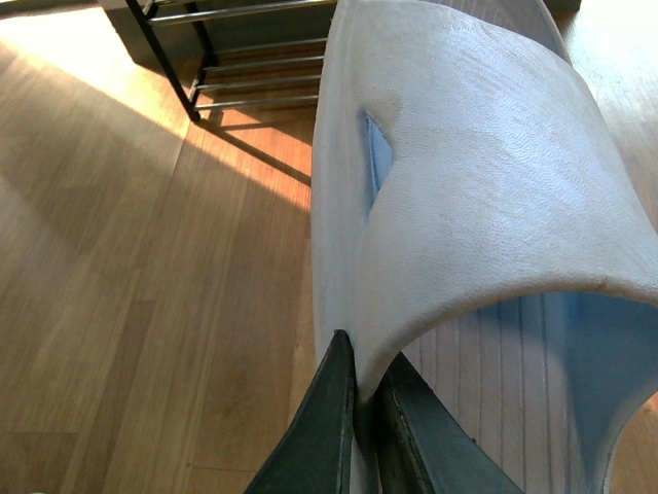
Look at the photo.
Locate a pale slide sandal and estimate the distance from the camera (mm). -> column 484, row 175, 74 mm
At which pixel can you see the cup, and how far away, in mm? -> I can't spot any cup.
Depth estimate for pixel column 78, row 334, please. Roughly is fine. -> 585 mm
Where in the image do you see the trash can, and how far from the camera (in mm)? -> I don't see any trash can in this image.
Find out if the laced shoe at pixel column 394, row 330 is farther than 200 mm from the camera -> I can't see the laced shoe here.
